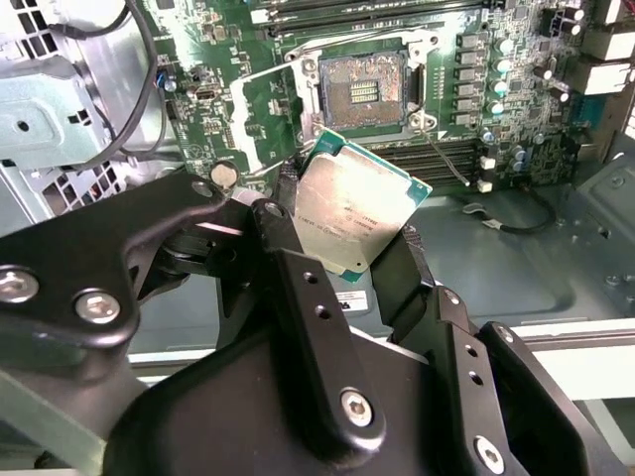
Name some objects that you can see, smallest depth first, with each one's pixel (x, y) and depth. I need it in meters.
- black cable: [74, 33]; 0.262 m
- green motherboard: [250, 85]; 0.274 m
- black cable: [473, 208]; 0.303 m
- black cable: [143, 155]; 0.320 m
- black cable: [148, 155]; 0.321 m

